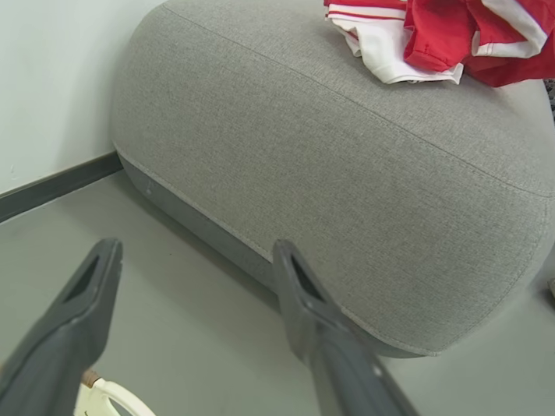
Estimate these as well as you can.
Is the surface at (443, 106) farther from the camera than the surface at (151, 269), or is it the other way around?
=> surface at (151, 269)
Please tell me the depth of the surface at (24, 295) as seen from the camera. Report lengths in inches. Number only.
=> 16.4
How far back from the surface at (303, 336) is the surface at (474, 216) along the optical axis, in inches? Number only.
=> 11.4
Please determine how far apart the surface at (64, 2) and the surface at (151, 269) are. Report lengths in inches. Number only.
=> 14.4
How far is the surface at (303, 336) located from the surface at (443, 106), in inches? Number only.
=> 15.2
